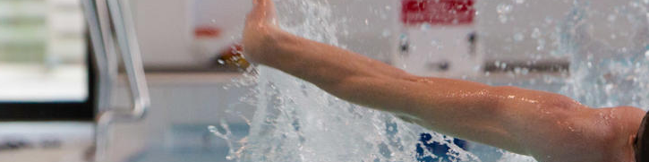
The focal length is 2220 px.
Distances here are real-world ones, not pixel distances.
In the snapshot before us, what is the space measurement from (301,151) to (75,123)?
13.6 metres

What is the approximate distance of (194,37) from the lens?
19.4 meters

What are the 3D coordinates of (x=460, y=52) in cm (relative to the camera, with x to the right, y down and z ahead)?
(91, -19, 1477)

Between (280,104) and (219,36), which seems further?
(219,36)

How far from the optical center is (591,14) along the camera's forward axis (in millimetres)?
18769

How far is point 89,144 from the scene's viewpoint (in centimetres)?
1459

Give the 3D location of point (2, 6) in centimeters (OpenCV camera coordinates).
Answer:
(-309, -71, 2148)

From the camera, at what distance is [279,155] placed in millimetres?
6407

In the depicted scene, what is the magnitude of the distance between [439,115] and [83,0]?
29.6 feet

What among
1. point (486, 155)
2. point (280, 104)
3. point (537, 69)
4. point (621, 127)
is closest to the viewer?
point (621, 127)

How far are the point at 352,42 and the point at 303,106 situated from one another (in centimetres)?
794

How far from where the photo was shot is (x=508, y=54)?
19475mm

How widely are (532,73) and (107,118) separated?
13.7 feet

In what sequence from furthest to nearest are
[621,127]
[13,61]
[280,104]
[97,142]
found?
1. [13,61]
2. [97,142]
3. [280,104]
4. [621,127]

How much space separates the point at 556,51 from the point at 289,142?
42.2 ft

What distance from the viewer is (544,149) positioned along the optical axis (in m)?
4.01

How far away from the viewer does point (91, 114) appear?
68.3ft

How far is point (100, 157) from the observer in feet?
40.9

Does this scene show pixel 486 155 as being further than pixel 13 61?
No

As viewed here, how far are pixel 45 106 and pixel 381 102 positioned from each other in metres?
16.5

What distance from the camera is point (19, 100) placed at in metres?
20.5

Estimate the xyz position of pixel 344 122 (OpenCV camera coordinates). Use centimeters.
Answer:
(6, 12, 653)

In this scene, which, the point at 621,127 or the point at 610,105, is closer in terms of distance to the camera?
the point at 621,127
